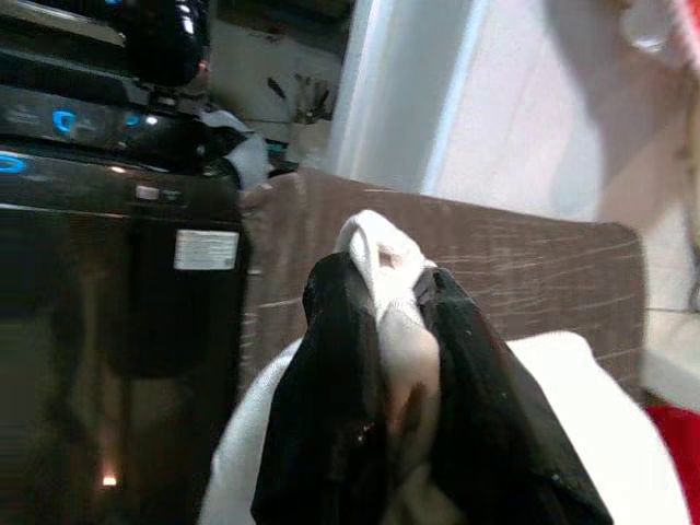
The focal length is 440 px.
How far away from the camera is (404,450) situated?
0.063 meters

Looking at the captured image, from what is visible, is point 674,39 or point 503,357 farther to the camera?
point 674,39

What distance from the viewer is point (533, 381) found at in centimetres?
6.3

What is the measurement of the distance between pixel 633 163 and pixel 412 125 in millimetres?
231

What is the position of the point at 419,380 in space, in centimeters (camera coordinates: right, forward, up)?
(1.0, 6.4, -1.8)

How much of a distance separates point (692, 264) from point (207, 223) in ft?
1.880

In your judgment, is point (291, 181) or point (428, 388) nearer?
point (428, 388)

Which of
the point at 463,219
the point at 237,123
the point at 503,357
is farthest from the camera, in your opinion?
the point at 237,123

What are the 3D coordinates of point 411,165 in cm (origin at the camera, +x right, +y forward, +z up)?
(5.5, 38.6, 7.9)

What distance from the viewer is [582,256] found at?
0.390m

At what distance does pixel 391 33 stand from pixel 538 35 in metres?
0.150

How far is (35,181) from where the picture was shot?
1.381 ft

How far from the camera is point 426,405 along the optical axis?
0.064 meters

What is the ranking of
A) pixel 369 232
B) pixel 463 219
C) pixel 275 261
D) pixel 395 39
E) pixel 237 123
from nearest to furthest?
pixel 369 232 < pixel 275 261 < pixel 463 219 < pixel 395 39 < pixel 237 123

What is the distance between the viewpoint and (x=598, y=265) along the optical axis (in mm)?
392

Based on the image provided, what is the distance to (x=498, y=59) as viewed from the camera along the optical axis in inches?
13.99

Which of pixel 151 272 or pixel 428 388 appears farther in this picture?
pixel 151 272

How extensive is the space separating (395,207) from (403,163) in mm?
93

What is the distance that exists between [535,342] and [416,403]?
5.8 centimetres

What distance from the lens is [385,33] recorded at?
1.494 feet

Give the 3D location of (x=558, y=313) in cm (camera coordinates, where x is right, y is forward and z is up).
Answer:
(17.6, 37.1, -4.8)

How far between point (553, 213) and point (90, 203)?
458mm

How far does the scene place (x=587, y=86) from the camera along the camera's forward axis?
0.390m
